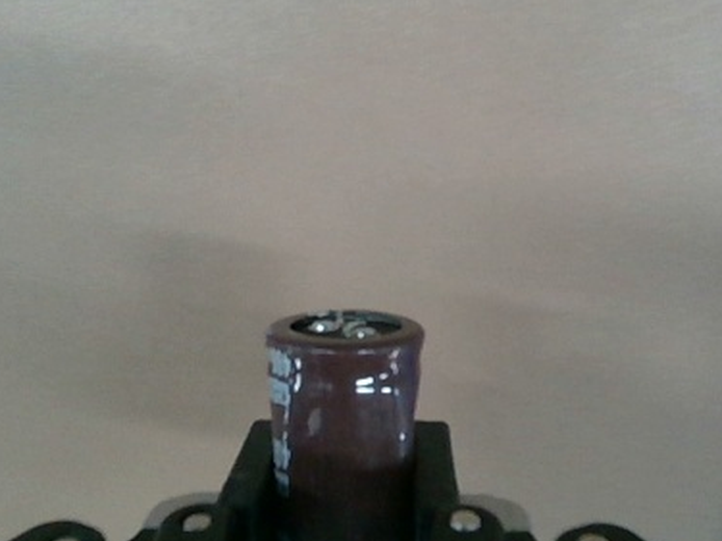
Input: I'd like the distance from the camera to the point at x=87, y=389.
Output: Around 9.8in
Input: Answer this for the image: the electrolytic capacitor at x=343, y=393 closer to the camera than the point at x=233, y=437? (yes/no)
Output: Yes
Input: What's the depth of the point at x=713, y=522 in this frame?
Output: Around 9.4in
Input: Camera-to-point at x=137, y=153 range?
Output: Around 8.9in
